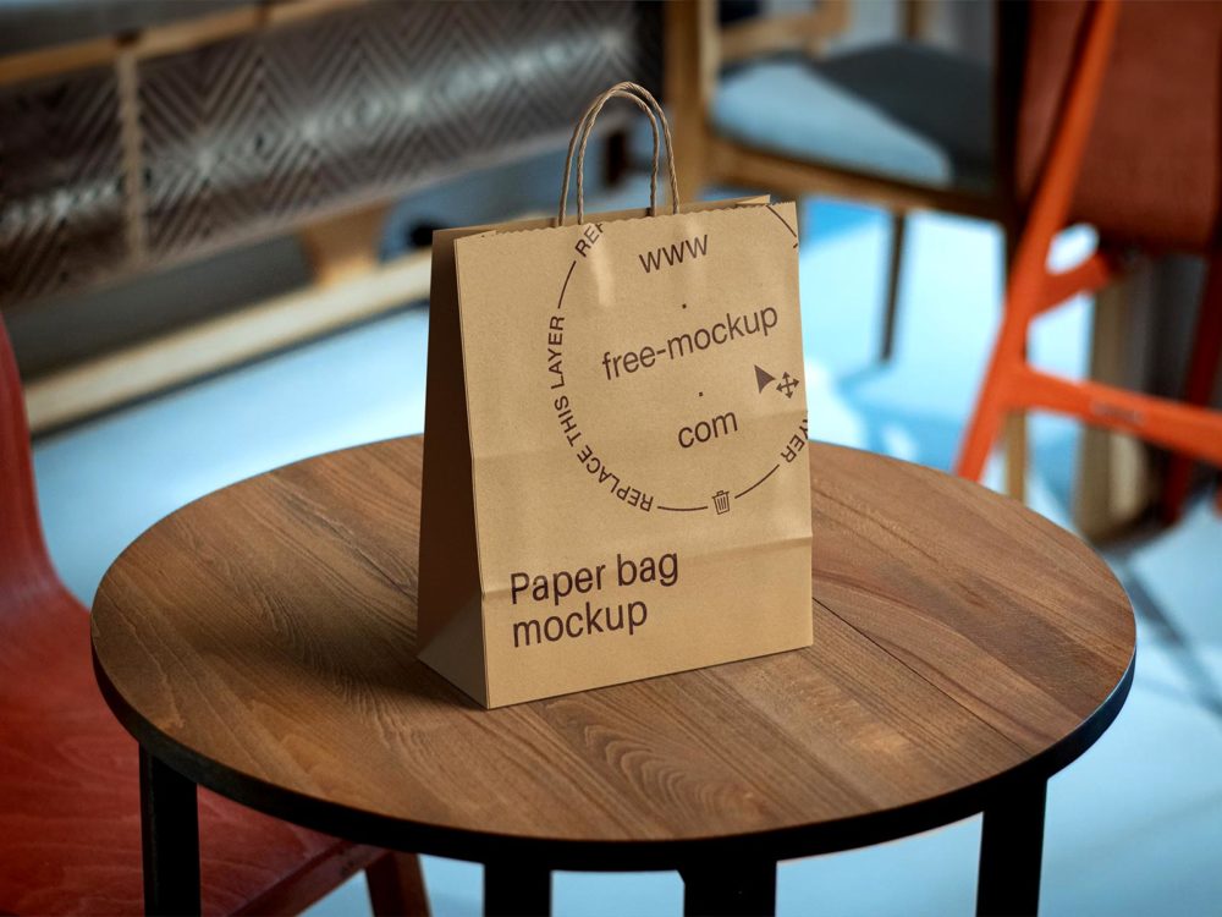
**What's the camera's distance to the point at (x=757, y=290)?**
71.5 inches

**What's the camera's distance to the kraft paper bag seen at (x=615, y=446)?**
70.6 inches

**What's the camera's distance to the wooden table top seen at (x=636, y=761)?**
69.5 inches

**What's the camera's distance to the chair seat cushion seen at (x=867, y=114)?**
148.2 inches

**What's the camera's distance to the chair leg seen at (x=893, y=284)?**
175.3 inches

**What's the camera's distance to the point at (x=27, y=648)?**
92.3 inches

